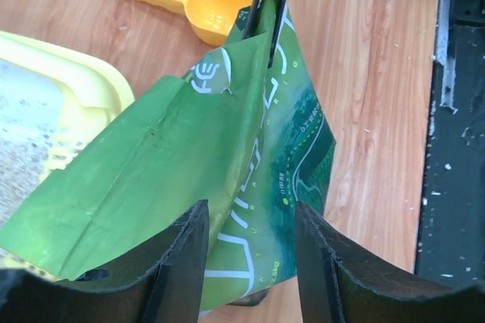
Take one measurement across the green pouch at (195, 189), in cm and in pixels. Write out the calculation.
Real size ≈ 12.7 cm
Opposite edges: (126, 109), (276, 283)
Apparent size = sqrt((276 - 126)^2 + (283 - 109)^2) = 230 px
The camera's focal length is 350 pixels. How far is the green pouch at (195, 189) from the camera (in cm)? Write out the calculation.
Distance from the camera = focal length * real size / apparent size = 350 * 12.7 / 230 = 19.3 cm
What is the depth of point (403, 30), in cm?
39.4
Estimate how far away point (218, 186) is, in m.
0.17
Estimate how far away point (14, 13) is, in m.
0.43
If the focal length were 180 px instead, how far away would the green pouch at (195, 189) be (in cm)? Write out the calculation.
Distance from the camera = focal length * real size / apparent size = 180 * 12.7 / 230 = 9.9 cm
